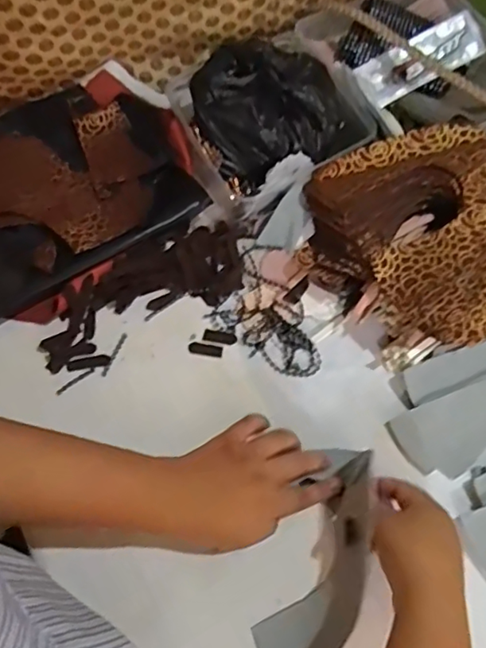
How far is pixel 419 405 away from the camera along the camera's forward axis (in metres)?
0.499

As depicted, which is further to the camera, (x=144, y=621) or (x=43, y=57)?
(x=43, y=57)

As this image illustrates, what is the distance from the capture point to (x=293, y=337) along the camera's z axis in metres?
0.522

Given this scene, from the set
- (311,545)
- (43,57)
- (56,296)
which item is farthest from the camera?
(43,57)

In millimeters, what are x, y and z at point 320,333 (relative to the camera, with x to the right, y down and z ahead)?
(70, 8, 530)

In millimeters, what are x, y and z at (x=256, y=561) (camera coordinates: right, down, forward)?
(10, 185, 446)

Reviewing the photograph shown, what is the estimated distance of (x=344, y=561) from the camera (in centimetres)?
41.9

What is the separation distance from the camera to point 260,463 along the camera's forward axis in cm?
43.1

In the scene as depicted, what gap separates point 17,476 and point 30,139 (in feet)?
1.214

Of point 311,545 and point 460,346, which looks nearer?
point 311,545

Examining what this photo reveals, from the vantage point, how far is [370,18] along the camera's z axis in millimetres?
616

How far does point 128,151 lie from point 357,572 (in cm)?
43.1

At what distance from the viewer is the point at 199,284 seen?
0.531 metres

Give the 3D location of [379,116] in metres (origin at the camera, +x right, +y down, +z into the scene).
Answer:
(0.128, -0.198, 0.545)

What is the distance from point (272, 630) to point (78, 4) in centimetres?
56.7

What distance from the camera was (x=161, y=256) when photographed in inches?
21.12

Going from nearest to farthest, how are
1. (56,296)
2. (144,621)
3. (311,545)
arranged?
(144,621) < (311,545) < (56,296)

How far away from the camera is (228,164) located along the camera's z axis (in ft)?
1.735

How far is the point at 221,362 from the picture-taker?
51.1 centimetres

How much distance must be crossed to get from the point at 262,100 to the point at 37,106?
0.246 metres

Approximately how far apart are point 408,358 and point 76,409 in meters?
0.293

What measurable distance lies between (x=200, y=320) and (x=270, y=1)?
1.207ft
